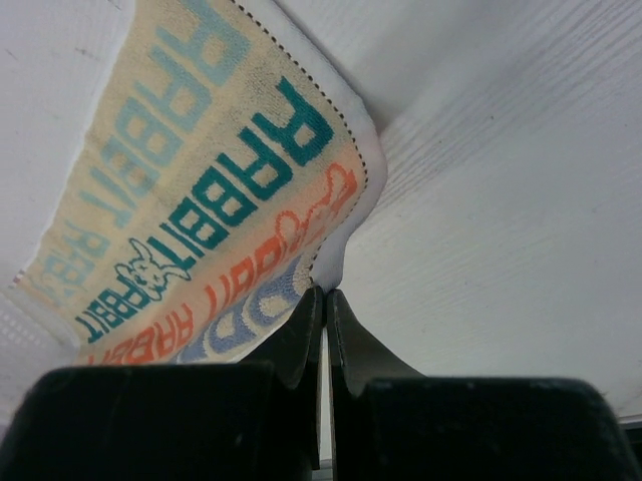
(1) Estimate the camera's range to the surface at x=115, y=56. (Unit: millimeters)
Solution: The depth is 224mm.
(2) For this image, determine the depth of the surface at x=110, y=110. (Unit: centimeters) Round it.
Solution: Around 25cm.
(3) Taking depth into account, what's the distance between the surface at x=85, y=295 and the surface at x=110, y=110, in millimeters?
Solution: Estimated: 276mm.
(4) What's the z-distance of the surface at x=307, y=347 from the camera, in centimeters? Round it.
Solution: 9cm or so.
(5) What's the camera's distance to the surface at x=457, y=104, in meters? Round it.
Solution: Estimated at 0.19m.
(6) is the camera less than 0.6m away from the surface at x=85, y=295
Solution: yes
